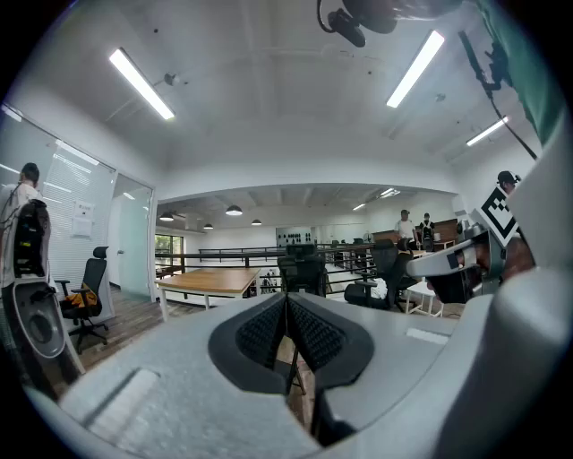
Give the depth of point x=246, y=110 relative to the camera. 226.4 cm
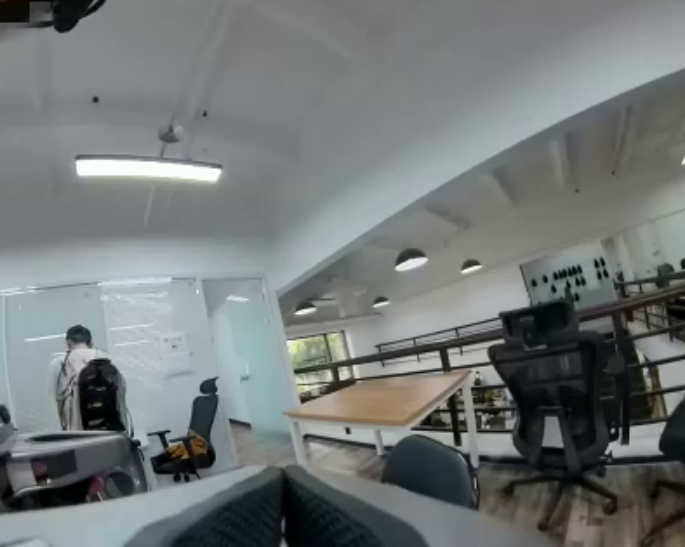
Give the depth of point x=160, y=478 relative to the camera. 153.7 cm
